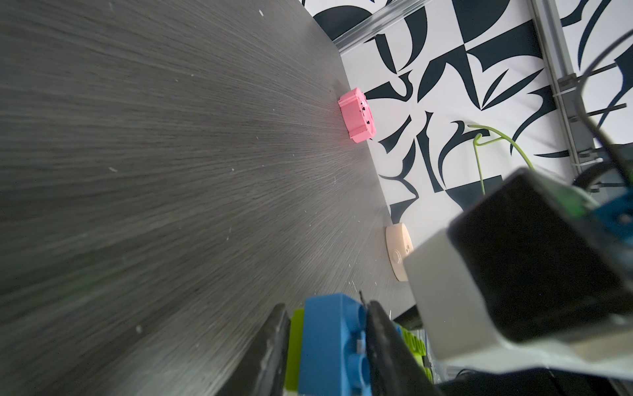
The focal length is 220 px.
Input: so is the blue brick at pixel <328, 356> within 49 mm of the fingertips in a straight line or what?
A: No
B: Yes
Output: B
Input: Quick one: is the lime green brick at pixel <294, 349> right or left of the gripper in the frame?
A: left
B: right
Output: A
